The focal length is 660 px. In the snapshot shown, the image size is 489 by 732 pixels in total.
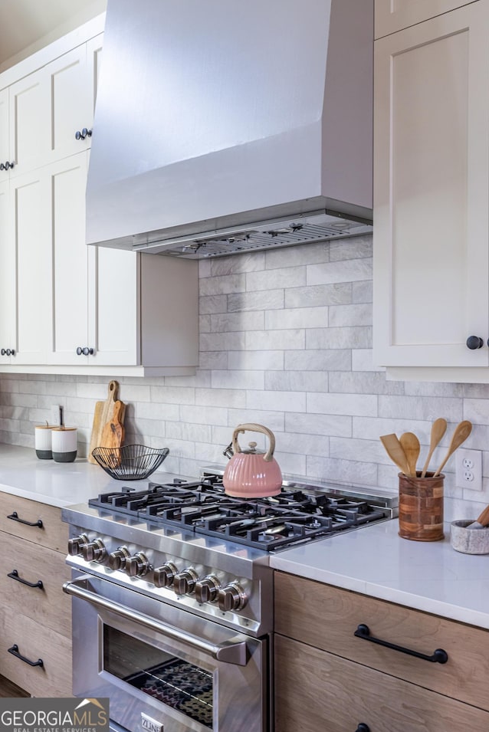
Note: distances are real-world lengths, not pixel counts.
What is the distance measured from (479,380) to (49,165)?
2162 mm

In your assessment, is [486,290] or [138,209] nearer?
[486,290]

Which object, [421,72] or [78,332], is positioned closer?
[421,72]

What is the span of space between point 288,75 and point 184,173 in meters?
0.43

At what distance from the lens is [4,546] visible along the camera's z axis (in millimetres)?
2663

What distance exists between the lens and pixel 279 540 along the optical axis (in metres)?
1.69

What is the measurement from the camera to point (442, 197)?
166 centimetres

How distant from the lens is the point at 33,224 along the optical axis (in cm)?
307

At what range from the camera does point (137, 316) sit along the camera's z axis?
100 inches

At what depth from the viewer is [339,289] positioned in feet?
7.40

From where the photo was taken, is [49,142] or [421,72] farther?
[49,142]

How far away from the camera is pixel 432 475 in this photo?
182 cm

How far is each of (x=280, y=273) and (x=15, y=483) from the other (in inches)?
52.9

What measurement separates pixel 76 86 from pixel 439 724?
2615mm

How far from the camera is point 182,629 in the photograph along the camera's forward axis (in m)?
1.80

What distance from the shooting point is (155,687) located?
76.1 inches

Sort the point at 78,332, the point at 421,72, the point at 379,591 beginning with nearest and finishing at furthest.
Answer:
1. the point at 379,591
2. the point at 421,72
3. the point at 78,332

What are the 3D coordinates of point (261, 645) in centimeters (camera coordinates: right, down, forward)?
(4, 68, 160)

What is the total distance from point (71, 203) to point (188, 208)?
1.01 meters

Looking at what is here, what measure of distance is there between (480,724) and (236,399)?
1.54 m

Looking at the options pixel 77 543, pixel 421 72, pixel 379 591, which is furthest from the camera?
pixel 77 543

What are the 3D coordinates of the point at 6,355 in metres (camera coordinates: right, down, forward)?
(-1.17, -0.05, 3.25)

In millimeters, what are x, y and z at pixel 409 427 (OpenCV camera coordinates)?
(515, 191, 2068)
